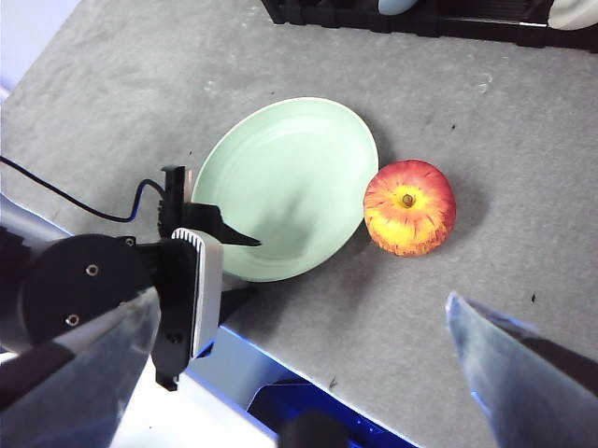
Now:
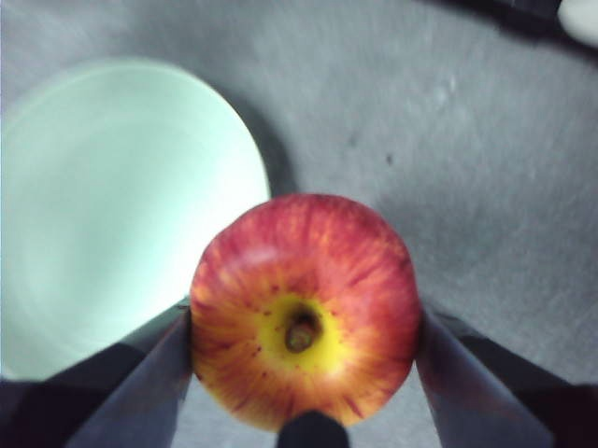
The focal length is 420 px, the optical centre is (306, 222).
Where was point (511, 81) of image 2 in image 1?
[529, 69]
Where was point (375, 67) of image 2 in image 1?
[438, 78]
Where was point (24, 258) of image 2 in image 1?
[227, 219]
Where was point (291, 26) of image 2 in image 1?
[382, 67]
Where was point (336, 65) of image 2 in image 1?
[413, 82]
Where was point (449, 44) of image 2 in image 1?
[485, 56]
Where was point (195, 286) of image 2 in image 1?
moved
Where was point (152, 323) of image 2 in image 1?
on the gripper
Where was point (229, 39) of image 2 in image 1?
[344, 81]
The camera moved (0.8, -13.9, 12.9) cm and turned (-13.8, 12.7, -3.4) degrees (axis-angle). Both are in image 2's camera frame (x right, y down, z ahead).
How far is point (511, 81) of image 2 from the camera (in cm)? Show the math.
Match in image 1: (529, 69)
Lens distortion: small
With the camera's turn undone = (529, 69) rotated by (13.8, -12.7, 3.4) degrees = (450, -26)
Parallax in y = -26 − 81 = -107 px
Pixels from centre = -26 − 222 = -248 px
Depth = (focal length × move down − pixels from centre × move ahead) ÷ parallax = (420 × (-13.9) − (-248) × 12.9) ÷ (-107) = (-5838 − (-3199.2)) ÷ (-107) = -2638.8 ÷ (-107) = 24.7 cm
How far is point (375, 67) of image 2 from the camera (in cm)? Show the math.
Match in image 1: (438, 78)
Lens distortion: small
With the camera's turn undone = (438, 78) rotated by (13.8, -12.7, 3.4) degrees = (362, -31)
Parallax in y = -31 − 67 = -98 px
Pixels from centre = -31 − 222 = -253 px
Depth = (focal length × move down − pixels from centre × move ahead) ÷ parallax = (420 × (-13.9) − (-253) × 12.9) ÷ (-98) = (-5838 − (-3263.7)) ÷ (-98) = -2574.3 ÷ (-98) = 26.3 cm
